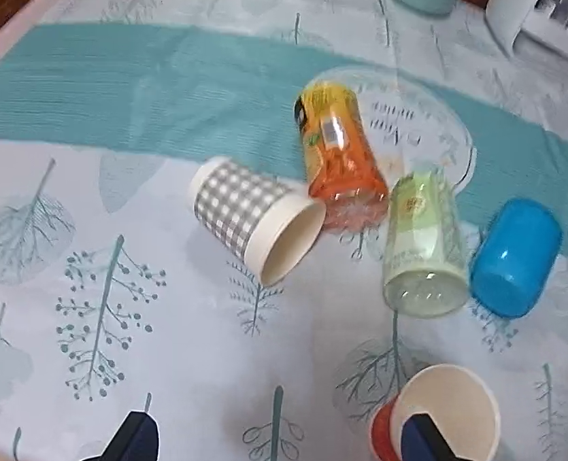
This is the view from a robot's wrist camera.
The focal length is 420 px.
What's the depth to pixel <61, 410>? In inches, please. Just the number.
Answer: 10.5
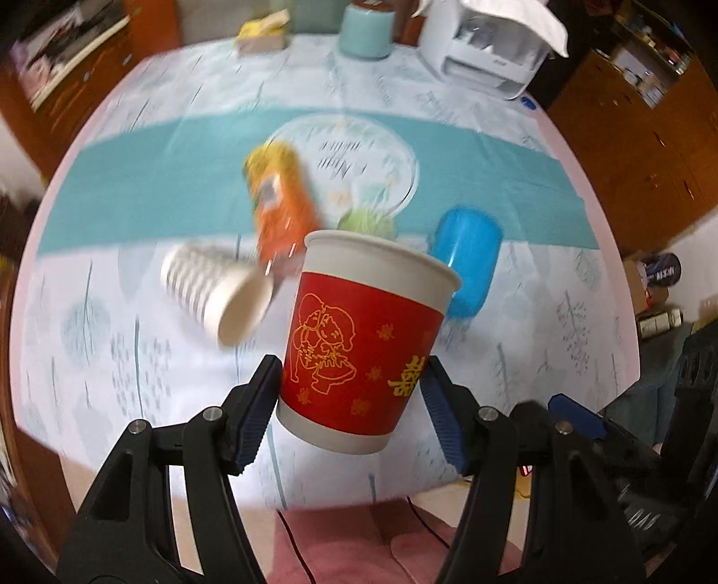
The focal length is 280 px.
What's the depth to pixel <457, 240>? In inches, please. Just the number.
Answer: 10.8
